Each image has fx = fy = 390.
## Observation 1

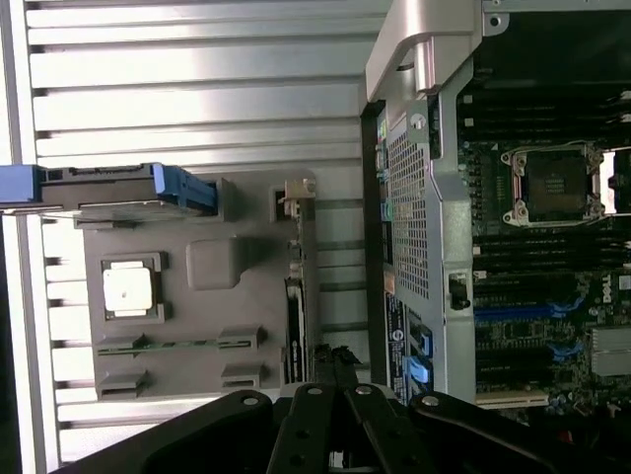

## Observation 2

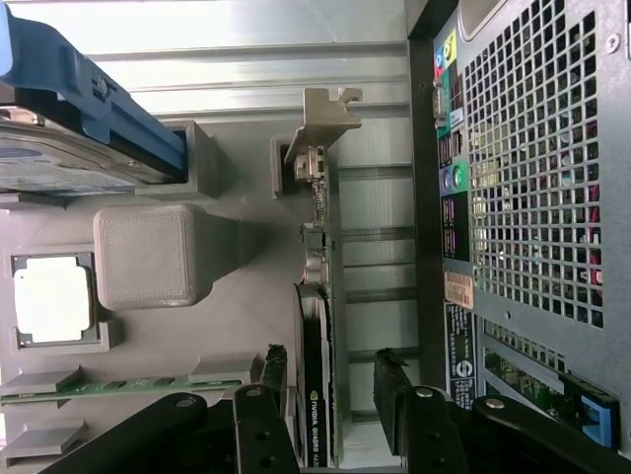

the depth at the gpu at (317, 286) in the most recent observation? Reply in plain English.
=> The distance from the camera to the gpu at (317, 286) in the most recent observation is 0.178 m.
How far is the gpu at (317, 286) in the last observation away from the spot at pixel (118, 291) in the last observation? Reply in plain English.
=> Between the gpu at (317, 286) in the last observation and the spot at pixel (118, 291) in the last observation, the distance is 0.092 m.
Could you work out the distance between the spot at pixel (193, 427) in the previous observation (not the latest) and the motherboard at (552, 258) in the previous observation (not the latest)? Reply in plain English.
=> The spot at pixel (193, 427) in the previous observation (not the latest) and the motherboard at (552, 258) in the previous observation (not the latest) sit about 0.373 m from each other.
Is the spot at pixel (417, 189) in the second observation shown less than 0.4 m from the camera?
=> yes
